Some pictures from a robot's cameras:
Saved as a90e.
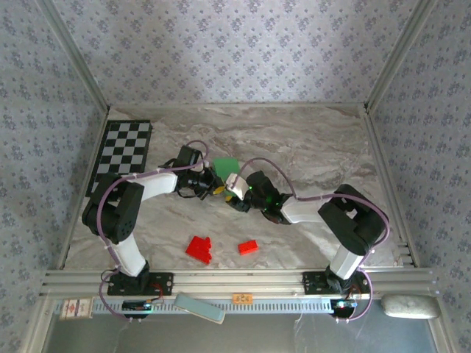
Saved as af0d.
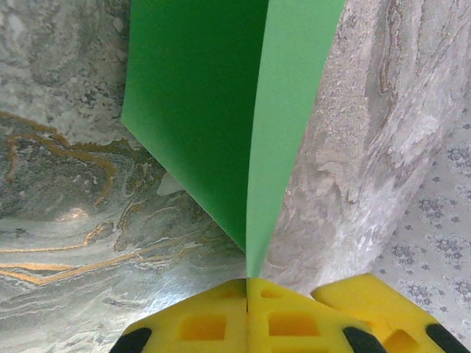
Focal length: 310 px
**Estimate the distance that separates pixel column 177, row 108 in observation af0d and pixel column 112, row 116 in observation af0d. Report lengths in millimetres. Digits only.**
21

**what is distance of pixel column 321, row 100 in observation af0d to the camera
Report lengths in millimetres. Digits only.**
159

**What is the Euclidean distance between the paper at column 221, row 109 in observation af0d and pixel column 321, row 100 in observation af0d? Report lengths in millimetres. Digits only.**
105

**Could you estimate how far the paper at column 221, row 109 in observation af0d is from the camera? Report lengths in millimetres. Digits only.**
69

